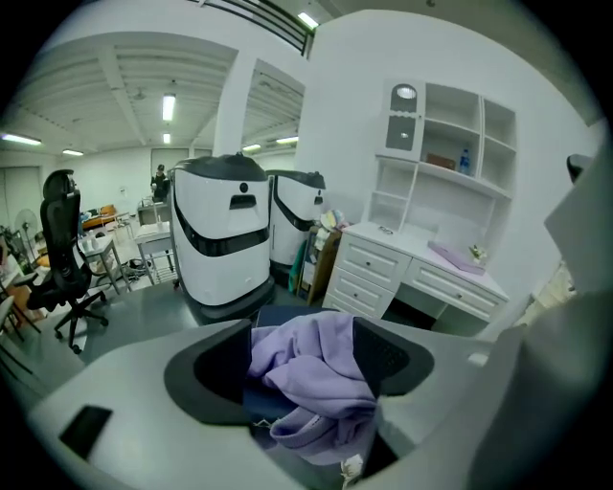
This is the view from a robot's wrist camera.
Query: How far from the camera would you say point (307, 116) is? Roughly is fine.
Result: approximately 58in
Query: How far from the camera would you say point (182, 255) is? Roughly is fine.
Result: approximately 27in
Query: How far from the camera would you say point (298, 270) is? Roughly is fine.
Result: approximately 48in
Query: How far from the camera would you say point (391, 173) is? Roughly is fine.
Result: approximately 42in
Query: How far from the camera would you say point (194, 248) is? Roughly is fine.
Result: approximately 25in
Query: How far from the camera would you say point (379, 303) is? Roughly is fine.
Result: approximately 31in
